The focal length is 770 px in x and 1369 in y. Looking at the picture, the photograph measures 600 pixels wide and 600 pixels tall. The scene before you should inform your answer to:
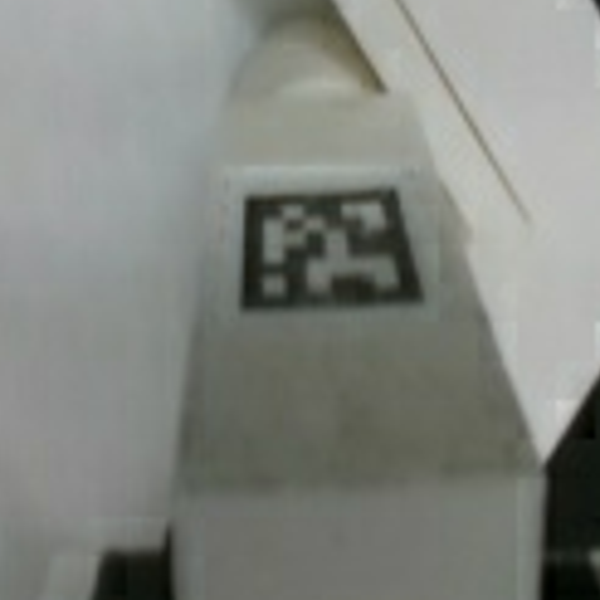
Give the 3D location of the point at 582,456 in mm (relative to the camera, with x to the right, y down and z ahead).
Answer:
(61, 19, 169)

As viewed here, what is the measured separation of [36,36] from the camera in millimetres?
141

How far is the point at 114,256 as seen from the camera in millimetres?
151

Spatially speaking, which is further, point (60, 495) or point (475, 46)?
point (60, 495)

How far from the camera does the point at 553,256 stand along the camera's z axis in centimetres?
12.7

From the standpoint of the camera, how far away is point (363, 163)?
0.309 feet

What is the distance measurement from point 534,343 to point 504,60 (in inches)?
1.11

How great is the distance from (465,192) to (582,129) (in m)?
0.019

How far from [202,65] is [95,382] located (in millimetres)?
43

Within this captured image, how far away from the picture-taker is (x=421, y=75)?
0.392 feet

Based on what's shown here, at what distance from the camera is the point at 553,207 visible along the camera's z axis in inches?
4.92

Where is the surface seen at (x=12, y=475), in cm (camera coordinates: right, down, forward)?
(-5.9, 2.0, 16.1)

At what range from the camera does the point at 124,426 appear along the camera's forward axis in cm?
15.9

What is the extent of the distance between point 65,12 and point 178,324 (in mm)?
40

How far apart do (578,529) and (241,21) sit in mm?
97

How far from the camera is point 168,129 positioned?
0.145m

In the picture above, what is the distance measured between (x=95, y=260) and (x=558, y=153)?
0.284 ft

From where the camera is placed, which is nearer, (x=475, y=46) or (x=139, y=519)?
(x=475, y=46)

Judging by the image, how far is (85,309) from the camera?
153mm

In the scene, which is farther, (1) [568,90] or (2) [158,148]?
(2) [158,148]

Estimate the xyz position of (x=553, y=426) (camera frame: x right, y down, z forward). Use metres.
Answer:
(0.043, 0.012, 0.133)
